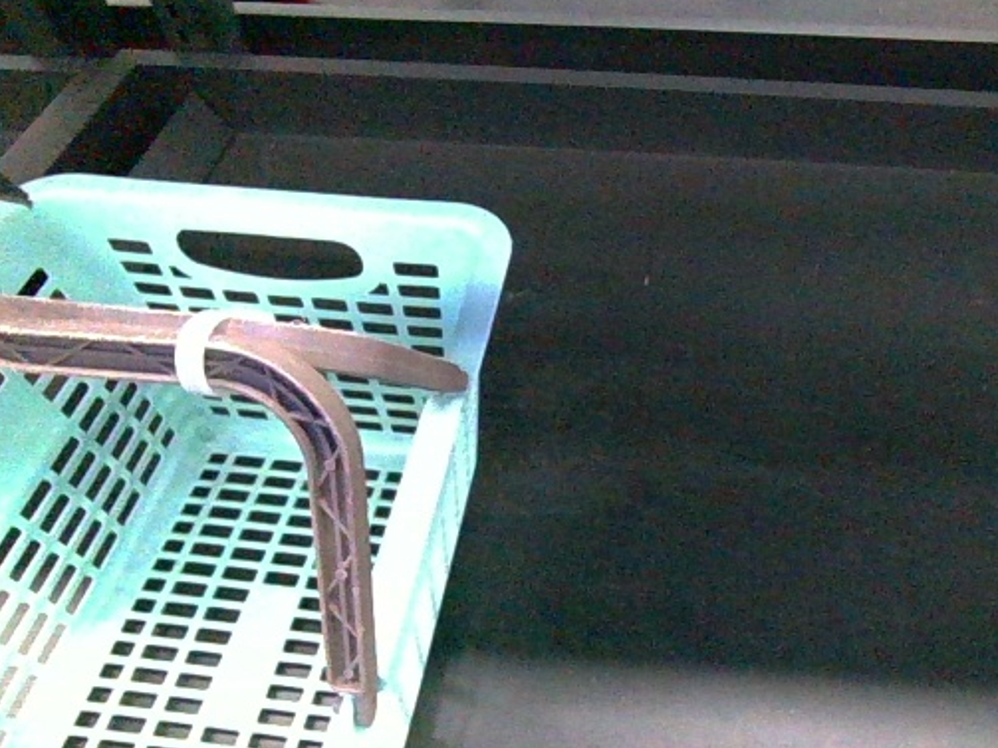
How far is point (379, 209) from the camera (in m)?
0.431
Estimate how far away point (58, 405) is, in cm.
45.9
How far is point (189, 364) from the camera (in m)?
0.209
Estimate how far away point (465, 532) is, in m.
0.499
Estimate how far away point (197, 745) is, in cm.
44.4
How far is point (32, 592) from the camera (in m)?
0.448
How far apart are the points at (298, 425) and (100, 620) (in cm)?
36.7
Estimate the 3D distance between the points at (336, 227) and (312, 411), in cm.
28.2
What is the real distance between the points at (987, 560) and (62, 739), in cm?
58.0
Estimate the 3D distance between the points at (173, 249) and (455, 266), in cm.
17.7
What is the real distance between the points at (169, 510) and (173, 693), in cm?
13.0
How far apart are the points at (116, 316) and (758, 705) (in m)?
0.388
